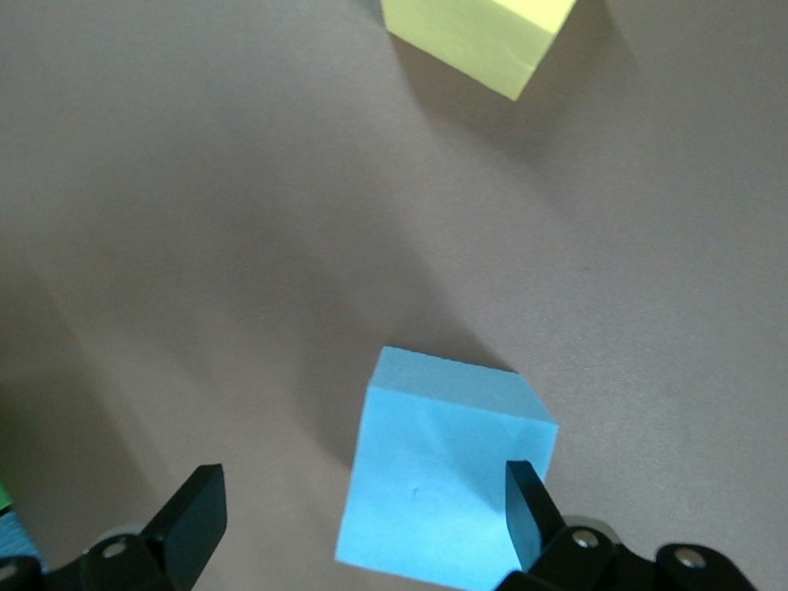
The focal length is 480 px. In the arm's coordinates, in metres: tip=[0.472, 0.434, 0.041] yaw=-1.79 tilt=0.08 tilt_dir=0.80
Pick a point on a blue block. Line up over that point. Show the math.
Blue block: at (440, 480)
Where the gripper would land: (365, 470)
Offset right in the picture ≈ 0.026 m
Offset up in the picture ≈ 0.004 m
Picture right, in the arm's axes = (cos(yaw), sin(yaw)) = (cos(-1.79), sin(-1.79)) = (-0.217, -0.976)
Picture up, in the arm's axes = (-sin(yaw), cos(yaw)) = (0.976, -0.217)
Move = offset right · picture right + offset up · picture up = 0.026 · (-0.217, -0.976) + 0.004 · (0.976, -0.217) = (-0.002, -0.026) m
Target = tip + move = (0.472, 0.434) + (-0.002, -0.026) = (0.470, 0.408) m
Length of the move = √((-0.002)² + (-0.026)²) = 0.026 m
Already lined up (within 0.02 m)? 0.026 ≥ 0.02, so no
